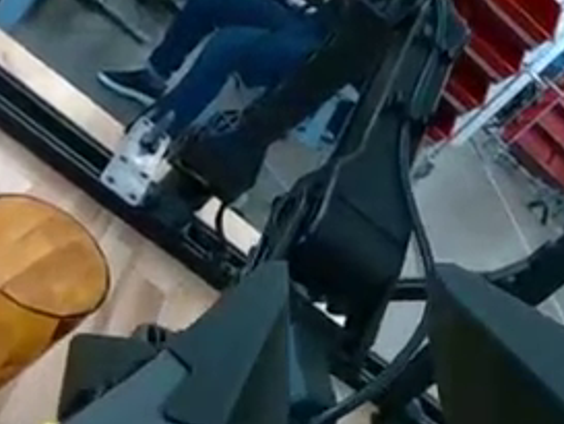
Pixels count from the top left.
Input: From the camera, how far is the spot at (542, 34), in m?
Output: 4.154 metres
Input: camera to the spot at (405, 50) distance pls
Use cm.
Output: 44.0 centimetres
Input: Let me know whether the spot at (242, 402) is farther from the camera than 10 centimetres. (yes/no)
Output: No
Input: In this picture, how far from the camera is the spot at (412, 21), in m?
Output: 0.460 metres
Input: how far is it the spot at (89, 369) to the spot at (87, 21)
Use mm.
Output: 2857 millimetres
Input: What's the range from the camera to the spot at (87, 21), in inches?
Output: 117.3 inches
